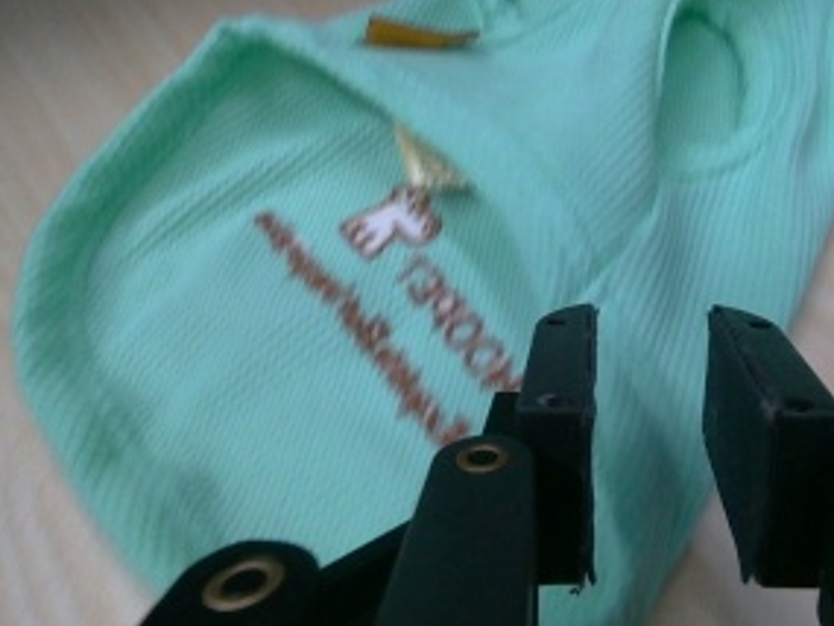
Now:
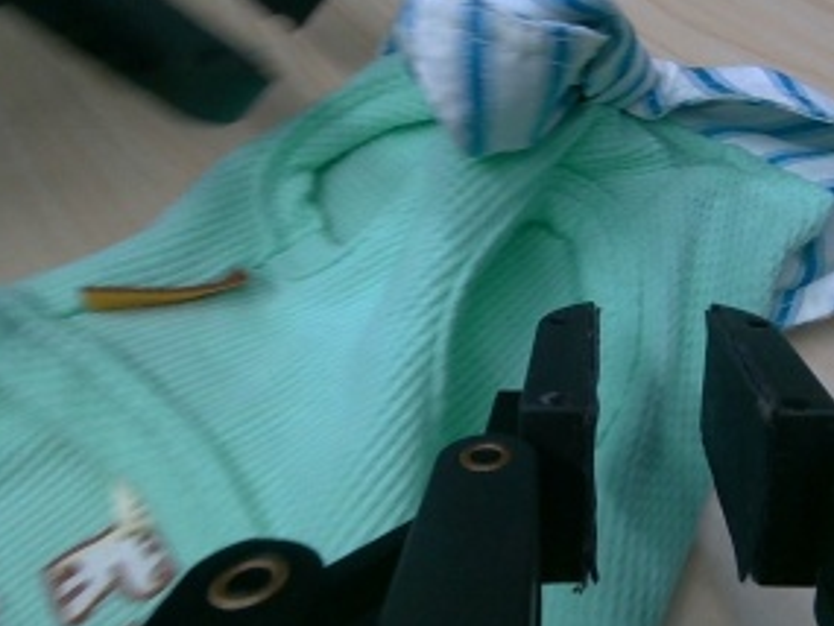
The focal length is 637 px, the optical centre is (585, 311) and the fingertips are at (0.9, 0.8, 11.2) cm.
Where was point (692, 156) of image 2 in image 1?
out of view
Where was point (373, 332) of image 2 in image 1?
[590, 69]
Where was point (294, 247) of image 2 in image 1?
[500, 27]
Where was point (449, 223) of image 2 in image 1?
[630, 1]
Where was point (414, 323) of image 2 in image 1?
[625, 64]
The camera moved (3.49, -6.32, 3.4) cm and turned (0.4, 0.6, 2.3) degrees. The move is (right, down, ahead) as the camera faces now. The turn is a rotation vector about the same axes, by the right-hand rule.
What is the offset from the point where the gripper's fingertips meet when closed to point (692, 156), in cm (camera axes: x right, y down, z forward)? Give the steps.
Match in image 1: out of view, so can't triangulate
Estimated depth ≈ 15.1 cm
Right of the camera = (x - centre x) * depth / focal length = (692 - 585) * 15.1 / 637 = 2.5 cm
Down from the camera = (y - centre y) * depth / focal length = (156 - 311) * 15.1 / 637 = -3.7 cm
From the fingertips = (right, down, depth) - fingertips = (2.5, -3.7, 15.1) - (0.9, 0.8, 11.2) = (1.6, -4.5, 3.9) cm
Between the fingers? no
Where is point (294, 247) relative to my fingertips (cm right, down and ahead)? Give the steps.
Match in image 1: (500, 27)
Lens distortion: small
With the camera's turn undone = (500, 27) rotated by (-0.4, -0.6, -2.3) degrees = (482, 36)
Shift in y = 36 - 247 = -211 px
Pixels from centre = 36 - 311 = -275 px
Depth = (focal length * move down - pixels from centre * move ahead) / shift = (637 * (-6.32) - (-275) * 3.4) / (-211) = (-4025.84 - (-935)) / (-211) = -3090.84 / (-211) = 14.6 cm
Right of the camera = (x - centre x) * depth / focal length = (294 - 585) * 14.6 / 637 = -6.7 cm
Down from the camera = (y - centre y) * depth / focal length = (247 - 311) * 14.6 / 637 = -1.5 cm
From the fingertips = (right, down, depth) - fingertips = (-6.7, -1.5, 14.6) - (0.9, 0.8, 11.2) = (-7.6, -2.3, 3.4) cm
Between the fingers? no
